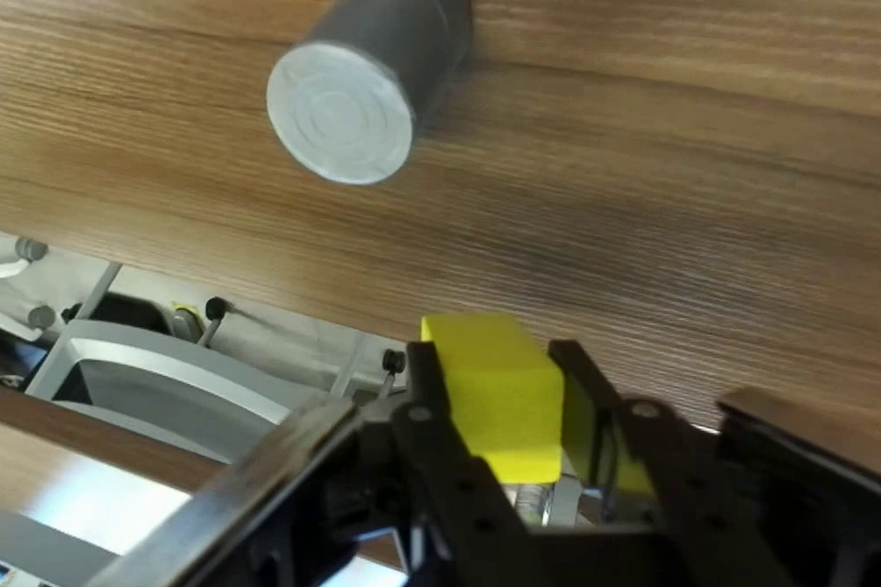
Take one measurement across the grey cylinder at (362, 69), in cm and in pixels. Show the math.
Real span: about 3.7 cm
Edges: (306, 38), (432, 108)
Apparent span = sqrt((432 - 306)^2 + (108 - 38)^2) = 144 px
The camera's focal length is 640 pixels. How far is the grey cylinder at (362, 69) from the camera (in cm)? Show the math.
Depth = focal length * real span / apparent span = 640 * 3.7 / 144 = 16.4 cm
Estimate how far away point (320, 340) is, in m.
1.429
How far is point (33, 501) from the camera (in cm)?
28.3
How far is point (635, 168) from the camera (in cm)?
21.7
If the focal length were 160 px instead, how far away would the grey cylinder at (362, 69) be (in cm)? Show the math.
Depth = focal length * real span / apparent span = 160 * 3.7 / 144 = 4.1 cm
